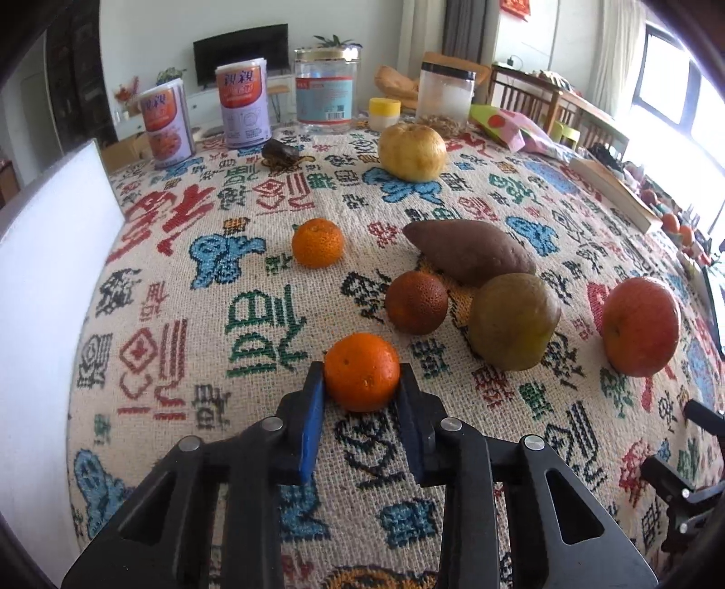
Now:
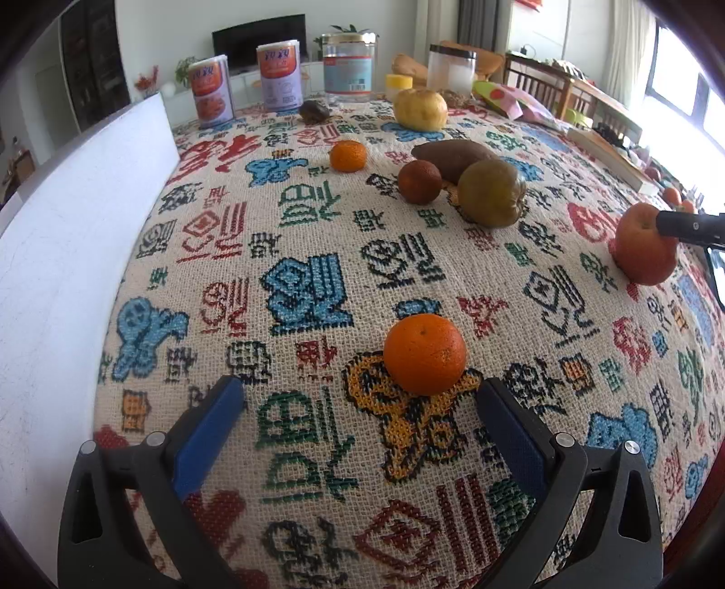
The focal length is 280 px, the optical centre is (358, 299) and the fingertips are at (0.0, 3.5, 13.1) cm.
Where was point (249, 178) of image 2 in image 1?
[192, 272]
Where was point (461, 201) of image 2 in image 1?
[469, 324]
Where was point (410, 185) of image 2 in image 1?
[405, 321]
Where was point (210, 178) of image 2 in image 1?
[150, 263]
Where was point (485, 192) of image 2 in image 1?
[510, 341]
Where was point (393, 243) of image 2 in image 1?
[379, 413]
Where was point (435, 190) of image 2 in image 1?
[438, 320]
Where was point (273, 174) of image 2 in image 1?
[221, 267]
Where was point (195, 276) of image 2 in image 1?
[138, 441]
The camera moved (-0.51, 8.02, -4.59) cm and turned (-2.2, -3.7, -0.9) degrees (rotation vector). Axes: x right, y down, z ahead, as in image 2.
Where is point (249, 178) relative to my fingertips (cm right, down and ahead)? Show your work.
Match in image 1: (192, 272)
Lens distortion: too large to triangulate
Estimated depth: about 21.8 cm
Right of the camera: about -9.7 cm
Down from the camera: about -10.7 cm
From the fingertips = (right, down, depth) - fingertips = (-9.7, -10.7, 21.8) - (0.0, 3.5, 13.1) = (-9.7, -14.2, 8.7) cm
If I closed now, would that point be between the fingertips? no
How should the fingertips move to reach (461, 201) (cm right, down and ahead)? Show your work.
Match in image 1: (469, 324)
Lens distortion: too large to triangulate
Estimated depth: about 17.0 cm
Right of the camera: about 6.8 cm
Down from the camera: about -6.5 cm
From the fingertips = (right, down, depth) - fingertips = (6.8, -6.5, 17.0) - (0.0, 3.5, 13.1) = (6.8, -10.0, 3.9) cm
If I closed now, would that point be between the fingertips? no
